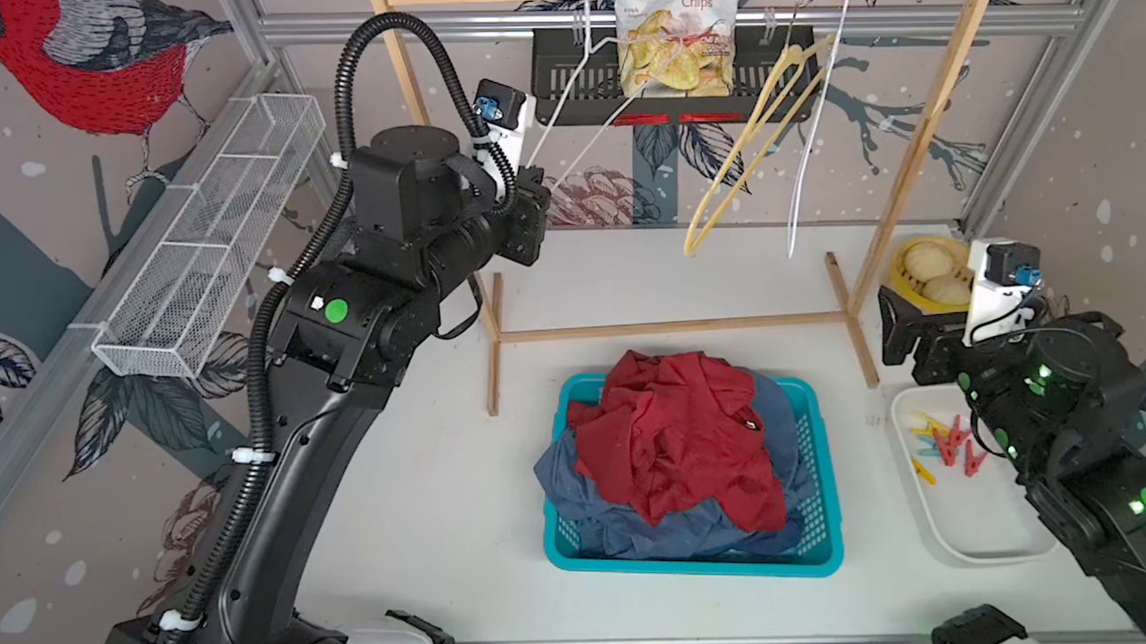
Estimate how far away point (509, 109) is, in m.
0.495
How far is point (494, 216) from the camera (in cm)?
52.2
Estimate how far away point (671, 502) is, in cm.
79.1
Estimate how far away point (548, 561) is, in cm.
75.2
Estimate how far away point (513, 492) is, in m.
0.902
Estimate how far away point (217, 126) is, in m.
0.867
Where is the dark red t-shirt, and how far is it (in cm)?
(665, 430), 69.8 cm
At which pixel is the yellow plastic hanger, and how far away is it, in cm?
(701, 237), 71.0 cm
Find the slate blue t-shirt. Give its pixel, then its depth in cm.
(602, 521), 80.0 cm
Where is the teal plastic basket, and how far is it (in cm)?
(822, 543), 78.2 cm
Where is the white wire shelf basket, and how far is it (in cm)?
(163, 326), 70.8 cm
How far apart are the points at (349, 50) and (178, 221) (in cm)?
50.9
